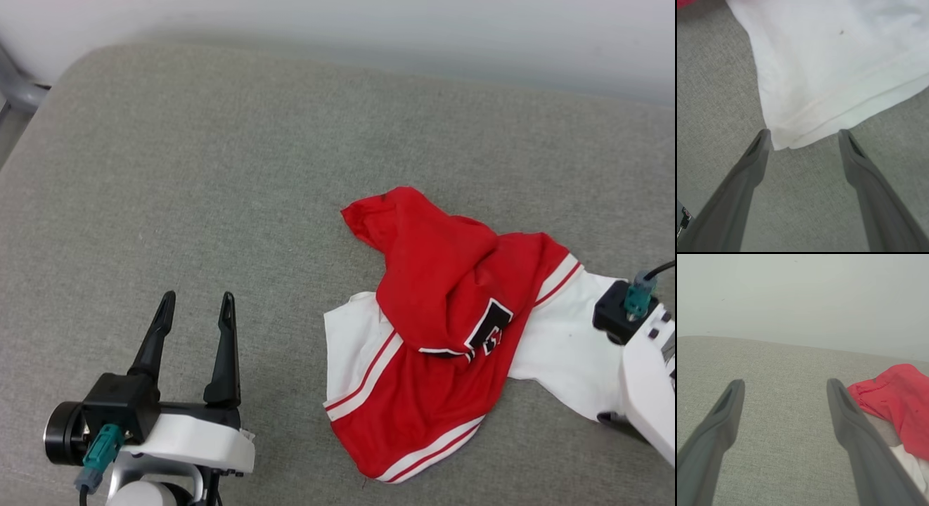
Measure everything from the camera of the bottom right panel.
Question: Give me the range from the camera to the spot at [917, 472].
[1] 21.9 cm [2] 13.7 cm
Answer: 1

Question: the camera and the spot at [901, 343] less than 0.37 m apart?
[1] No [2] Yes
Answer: 1

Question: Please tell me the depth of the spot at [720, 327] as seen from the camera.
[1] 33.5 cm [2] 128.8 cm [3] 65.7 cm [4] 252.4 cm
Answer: 3

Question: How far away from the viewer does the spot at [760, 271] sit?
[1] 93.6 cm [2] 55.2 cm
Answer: 2

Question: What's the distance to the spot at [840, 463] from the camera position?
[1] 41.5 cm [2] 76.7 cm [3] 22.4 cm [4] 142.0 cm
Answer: 3

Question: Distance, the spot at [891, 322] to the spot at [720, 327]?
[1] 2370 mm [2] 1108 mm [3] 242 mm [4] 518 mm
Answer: 4

